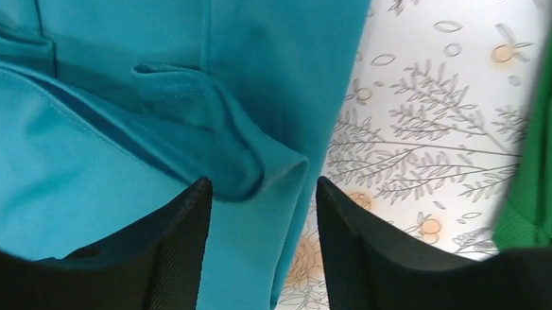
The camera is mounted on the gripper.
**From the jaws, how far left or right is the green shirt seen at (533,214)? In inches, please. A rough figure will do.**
5 inches to the right

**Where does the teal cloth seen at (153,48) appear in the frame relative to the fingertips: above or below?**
above

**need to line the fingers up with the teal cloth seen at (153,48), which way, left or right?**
left

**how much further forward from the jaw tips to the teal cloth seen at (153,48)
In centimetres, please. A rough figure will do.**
about 8 centimetres

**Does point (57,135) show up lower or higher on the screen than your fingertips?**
higher

